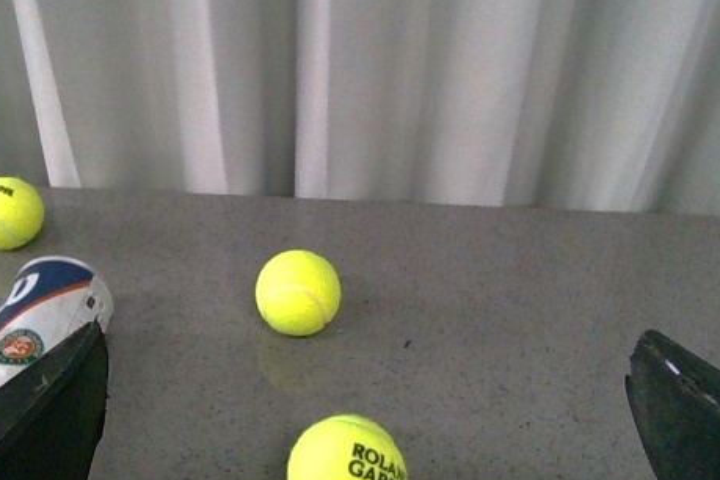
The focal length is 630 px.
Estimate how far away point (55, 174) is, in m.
0.713
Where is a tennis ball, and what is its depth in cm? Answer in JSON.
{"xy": [297, 283], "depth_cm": 48.1}
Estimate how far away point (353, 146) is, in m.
0.684
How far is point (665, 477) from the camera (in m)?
0.090
